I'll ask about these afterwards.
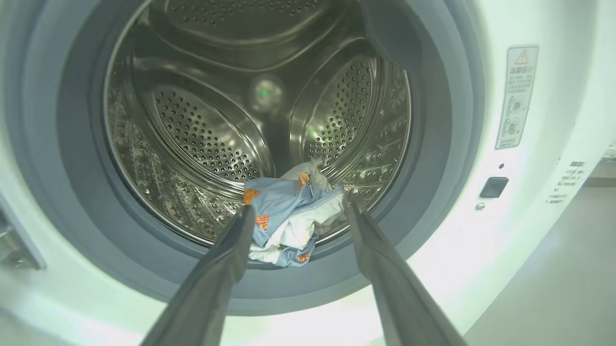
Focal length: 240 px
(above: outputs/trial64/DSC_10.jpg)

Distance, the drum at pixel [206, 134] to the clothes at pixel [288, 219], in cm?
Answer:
29.3 centimetres
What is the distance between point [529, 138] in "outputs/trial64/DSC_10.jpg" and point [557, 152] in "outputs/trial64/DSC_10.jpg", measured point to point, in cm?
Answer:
2.4 centimetres
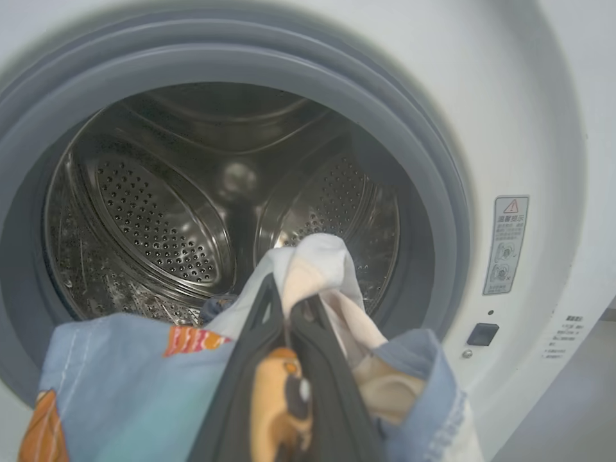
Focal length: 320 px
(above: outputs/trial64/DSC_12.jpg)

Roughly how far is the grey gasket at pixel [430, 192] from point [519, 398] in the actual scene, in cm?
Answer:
23.0 centimetres
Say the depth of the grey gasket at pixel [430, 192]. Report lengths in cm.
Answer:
18.3 centimetres
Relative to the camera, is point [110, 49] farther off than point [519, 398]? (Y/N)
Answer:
N
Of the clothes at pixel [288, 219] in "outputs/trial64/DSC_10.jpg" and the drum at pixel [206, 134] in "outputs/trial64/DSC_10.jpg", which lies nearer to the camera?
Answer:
the clothes
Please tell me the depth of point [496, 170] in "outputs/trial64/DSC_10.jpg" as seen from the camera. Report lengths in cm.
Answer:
20.0 centimetres
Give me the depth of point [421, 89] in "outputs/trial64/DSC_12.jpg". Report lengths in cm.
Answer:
15.7 centimetres
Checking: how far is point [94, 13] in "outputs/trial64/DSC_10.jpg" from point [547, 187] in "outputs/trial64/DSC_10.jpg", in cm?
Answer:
33.7 centimetres
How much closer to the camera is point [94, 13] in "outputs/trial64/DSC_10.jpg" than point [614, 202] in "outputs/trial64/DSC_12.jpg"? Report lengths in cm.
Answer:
9.8 centimetres
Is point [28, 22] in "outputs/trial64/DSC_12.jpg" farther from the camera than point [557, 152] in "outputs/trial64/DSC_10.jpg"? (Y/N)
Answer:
N
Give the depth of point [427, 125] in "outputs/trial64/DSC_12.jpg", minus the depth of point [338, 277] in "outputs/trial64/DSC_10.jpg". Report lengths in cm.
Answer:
-9.2 centimetres
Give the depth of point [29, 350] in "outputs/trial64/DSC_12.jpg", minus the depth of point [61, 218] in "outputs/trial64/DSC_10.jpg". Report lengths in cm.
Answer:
3.7 centimetres
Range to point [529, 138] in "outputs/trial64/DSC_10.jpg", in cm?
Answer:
18.7 centimetres
